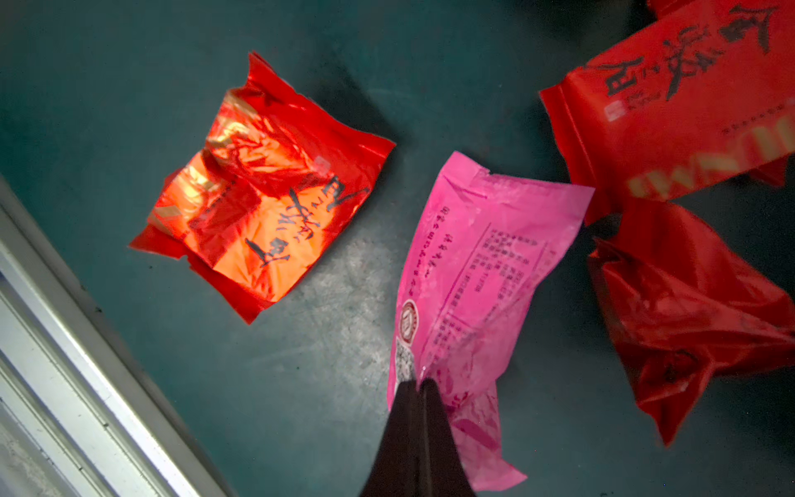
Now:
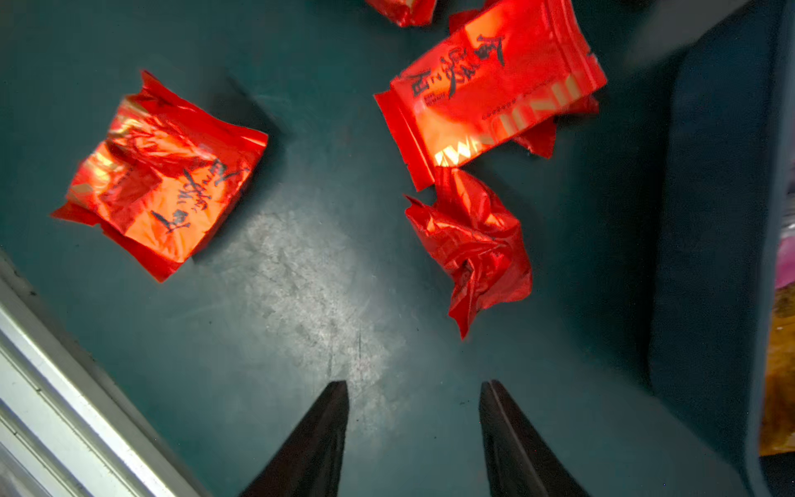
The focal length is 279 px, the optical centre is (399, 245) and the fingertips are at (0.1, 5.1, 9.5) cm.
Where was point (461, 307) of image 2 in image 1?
[670, 401]
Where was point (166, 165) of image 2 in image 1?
[270, 183]
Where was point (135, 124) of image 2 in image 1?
[241, 129]
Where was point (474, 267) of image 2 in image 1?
[714, 359]
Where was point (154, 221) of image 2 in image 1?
[248, 252]
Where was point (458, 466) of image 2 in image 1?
out of view
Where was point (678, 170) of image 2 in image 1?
out of view
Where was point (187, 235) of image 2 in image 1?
[285, 269]
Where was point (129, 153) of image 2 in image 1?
[228, 167]
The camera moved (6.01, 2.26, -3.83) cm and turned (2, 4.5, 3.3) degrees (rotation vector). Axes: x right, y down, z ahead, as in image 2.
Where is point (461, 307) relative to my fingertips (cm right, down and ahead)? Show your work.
In image 1: (670, 401)
Lens distortion: small
Corrected for the turn = (670, 401) rotated by (-2, -4.5, -3.3) degrees = (643, 388)
Shift in x = 643 - 461 = 182 px
Pixels from centre = 643 - 399 = 244 px
Depth = (focal length * move right - pixels from centre * move ahead) / shift = (279 * 6.01 - 244 * (-3.83)) / 182 = (1676.79 - (-934.52)) / 182 = 2611.31 / 182 = 14.3 cm
Right of the camera: about 3.2 cm
Down from the camera: about 3.0 cm
From the fingertips = (right, down, depth) - fingertips = (3.2, 3.0, 14.3) - (0.1, 5.1, 9.5) = (3.1, -2.1, 4.8) cm
Between the fingers? no
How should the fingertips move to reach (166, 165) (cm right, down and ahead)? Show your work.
In image 1: (270, 183)
Lens distortion: small
Corrected for the turn = (270, 183) rotated by (-2, -4.5, -3.3) degrees = (240, 199)
Shift in x = 240 - 166 = 74 px
Pixels from centre = 240 - 399 = -159 px
Depth = (focal length * move right - pixels from centre * move ahead) / shift = (279 * 6.01 - (-159) * (-3.83)) / 74 = (1676.79 - 608.97) / 74 = 1067.82 / 74 = 14.4 cm
Right of the camera: about -12.1 cm
Down from the camera: about -3.9 cm
From the fingertips = (right, down, depth) - fingertips = (-12.1, -3.9, 14.4) - (0.1, 5.1, 9.5) = (-12.2, -9.0, 4.9) cm
Between the fingers? no
